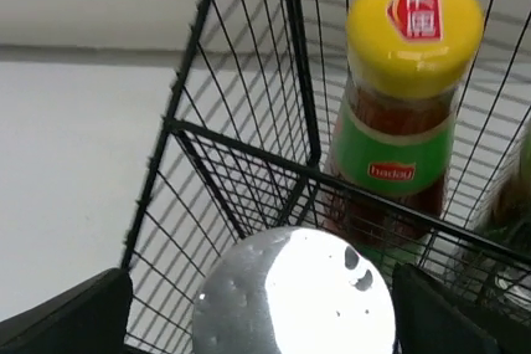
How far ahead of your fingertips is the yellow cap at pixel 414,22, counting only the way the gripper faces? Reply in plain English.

Projected onto the approach axis, the distance from the fingertips to the yellow cap at pixel 414,22 comes to 29 mm.

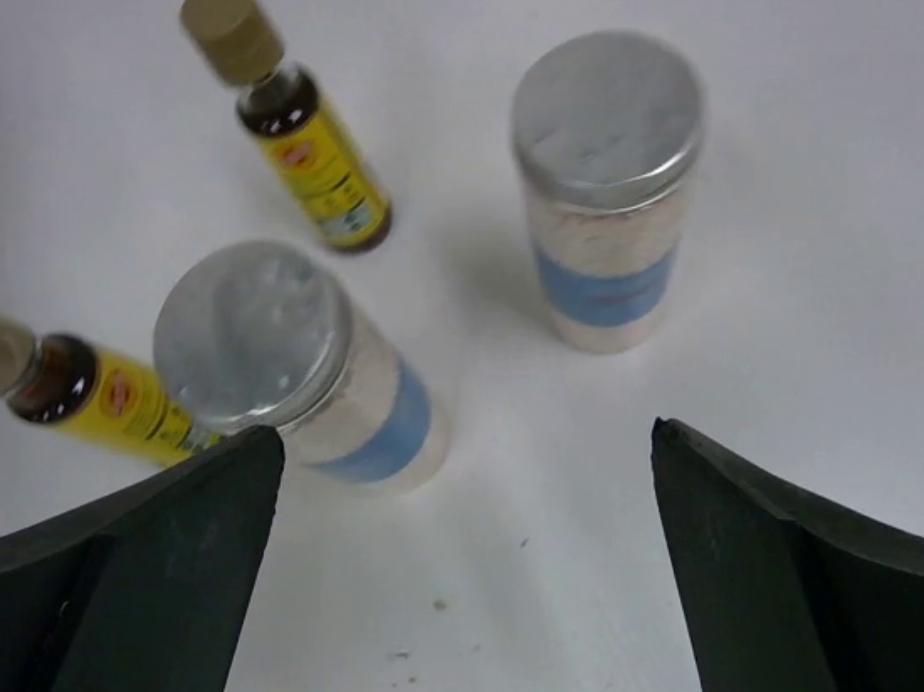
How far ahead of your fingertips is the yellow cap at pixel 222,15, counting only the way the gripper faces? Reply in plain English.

Projected onto the approach axis, the distance from the fingertips to the yellow cap at pixel 222,15 comes to 156 mm.

